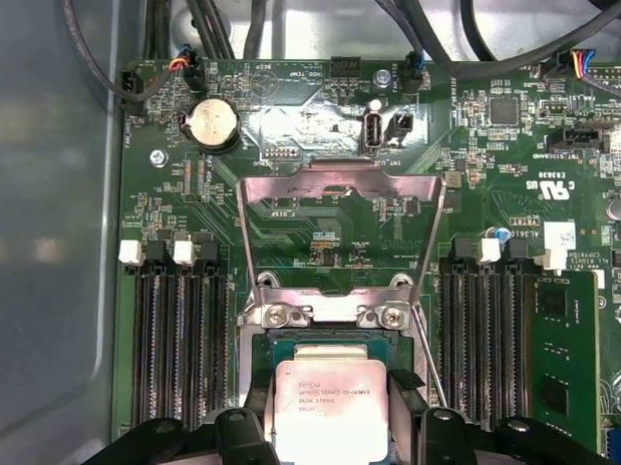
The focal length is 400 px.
[INFO] depth reading for the spot at <129, 95>: 6 in.
[INFO] the spot at <230, 321> depth (from camera): 6 in.
[INFO] the spot at <230, 321> ↔ the spot at <33, 279> distance: 3 in.
[INFO] the spot at <33, 279> camera depth: 5 in.
[INFO] the spot at <286, 394> camera distance: 6 in.
[INFO] 3D distance between the spot at <588, 110> and the spot at <222, 188>: 6 in.
